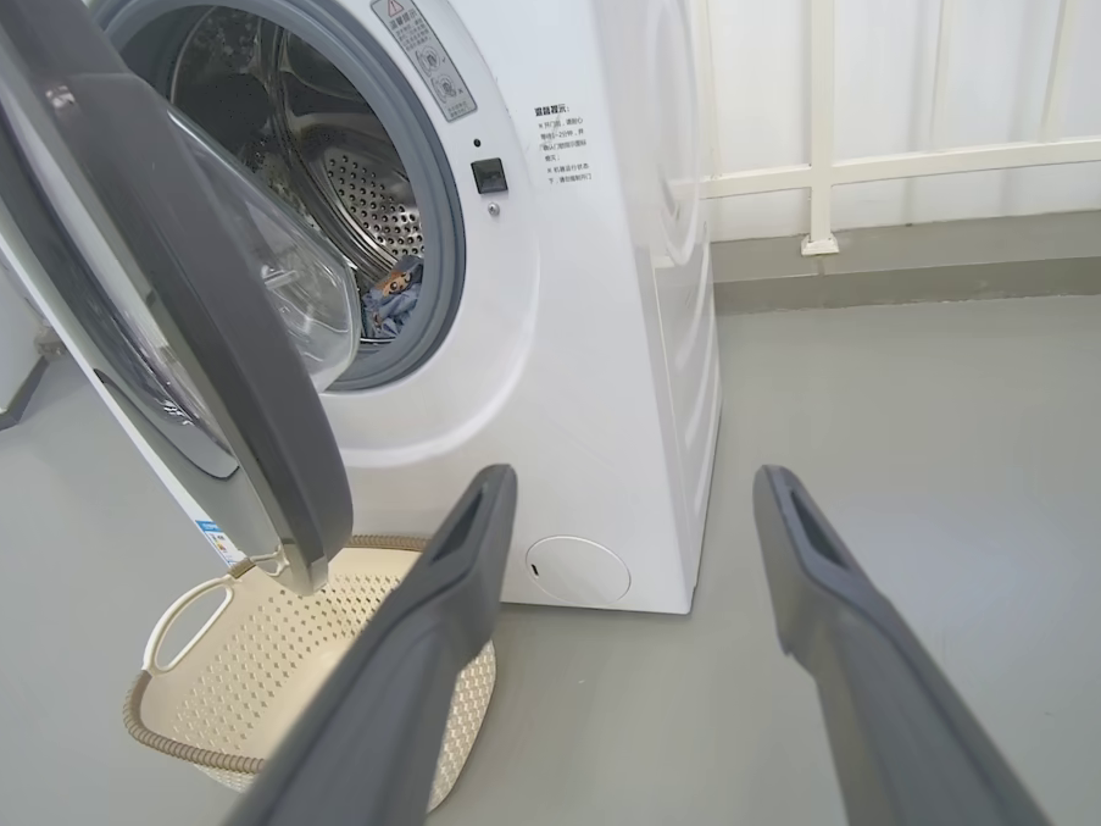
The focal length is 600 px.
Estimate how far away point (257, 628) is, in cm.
59.1
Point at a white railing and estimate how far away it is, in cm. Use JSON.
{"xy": [934, 154], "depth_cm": 107.4}
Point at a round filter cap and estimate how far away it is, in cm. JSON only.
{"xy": [577, 569], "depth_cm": 56.9}
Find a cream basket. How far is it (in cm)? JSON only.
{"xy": [190, 729], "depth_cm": 50.9}
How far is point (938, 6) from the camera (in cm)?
96.7
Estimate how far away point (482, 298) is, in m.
0.454
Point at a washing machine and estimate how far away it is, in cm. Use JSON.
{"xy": [590, 314], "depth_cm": 42.1}
